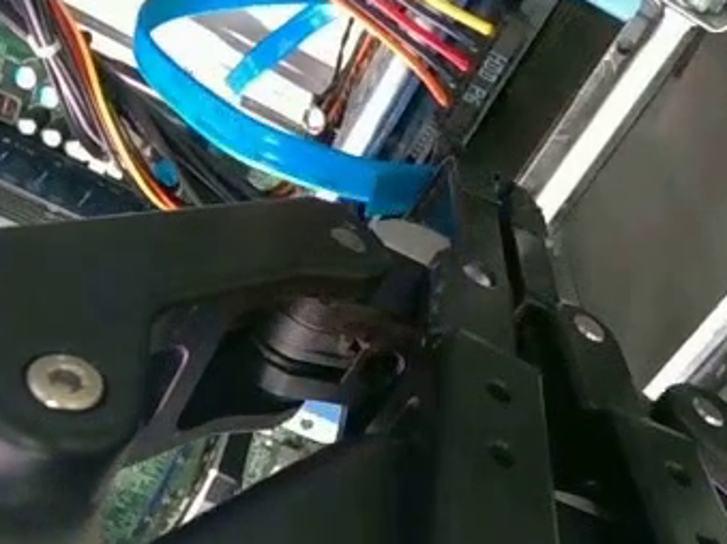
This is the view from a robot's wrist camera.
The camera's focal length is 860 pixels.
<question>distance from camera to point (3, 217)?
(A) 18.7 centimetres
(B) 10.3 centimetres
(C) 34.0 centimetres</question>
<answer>C</answer>
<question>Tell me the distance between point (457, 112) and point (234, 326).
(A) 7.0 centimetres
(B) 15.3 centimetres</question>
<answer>A</answer>
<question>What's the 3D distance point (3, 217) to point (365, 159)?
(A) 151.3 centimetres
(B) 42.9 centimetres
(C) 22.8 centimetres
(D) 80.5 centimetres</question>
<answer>C</answer>
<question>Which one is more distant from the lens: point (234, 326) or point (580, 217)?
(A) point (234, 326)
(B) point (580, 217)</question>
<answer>B</answer>
